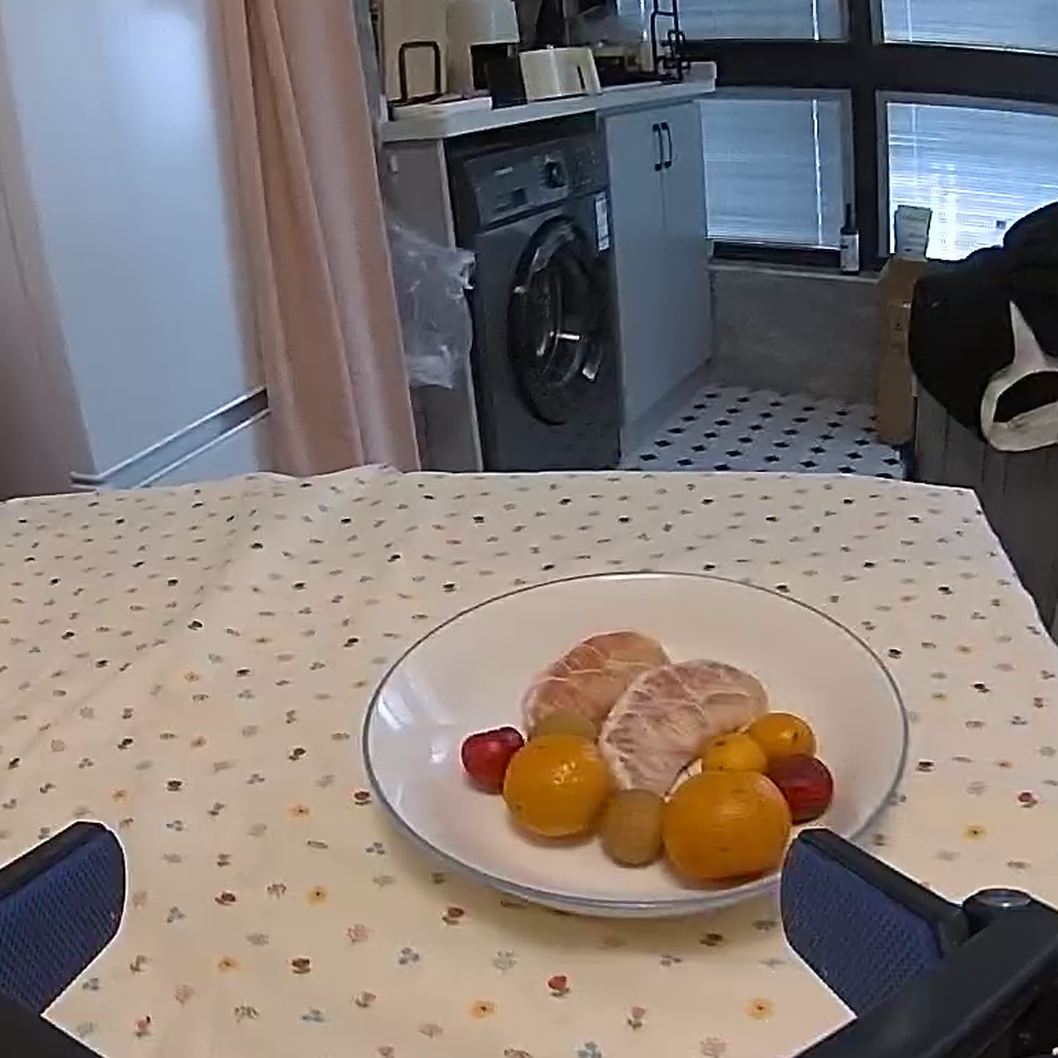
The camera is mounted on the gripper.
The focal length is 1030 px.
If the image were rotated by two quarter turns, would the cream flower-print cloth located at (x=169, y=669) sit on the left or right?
Right.
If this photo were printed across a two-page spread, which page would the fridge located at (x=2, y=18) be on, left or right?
Left.
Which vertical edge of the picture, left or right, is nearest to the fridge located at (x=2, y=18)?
Left.
